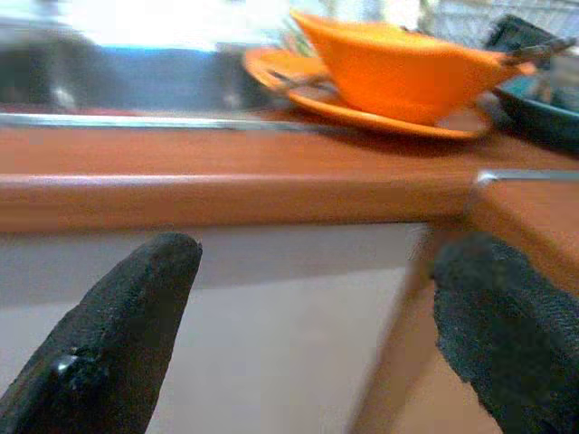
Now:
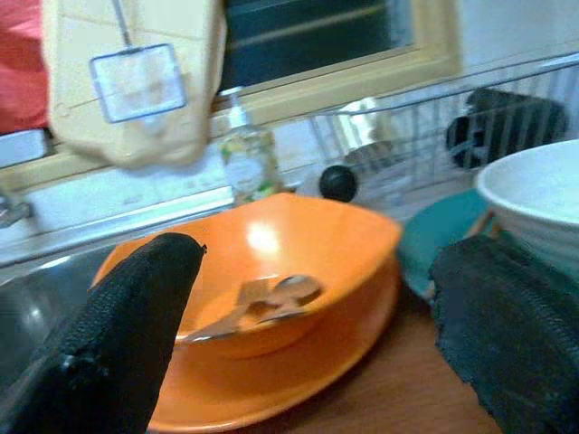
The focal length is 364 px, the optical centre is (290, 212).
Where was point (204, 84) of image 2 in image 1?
out of view
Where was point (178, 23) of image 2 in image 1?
out of view
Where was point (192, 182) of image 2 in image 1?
[232, 12]
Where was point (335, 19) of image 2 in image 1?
out of view
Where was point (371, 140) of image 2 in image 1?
[418, 26]
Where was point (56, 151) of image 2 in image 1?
out of view
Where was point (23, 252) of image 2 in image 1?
[34, 21]
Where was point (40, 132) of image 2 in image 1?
out of view
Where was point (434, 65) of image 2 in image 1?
out of view
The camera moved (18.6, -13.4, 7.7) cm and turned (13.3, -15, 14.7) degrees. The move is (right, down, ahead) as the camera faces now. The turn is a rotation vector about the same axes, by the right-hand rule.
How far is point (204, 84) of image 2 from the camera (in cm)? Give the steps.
Match in image 1: out of view, so can't triangulate
Depth ≈ 61.8 cm
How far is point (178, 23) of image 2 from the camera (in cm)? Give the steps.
Match in image 1: out of view, so can't triangulate
Depth ≈ 60.2 cm
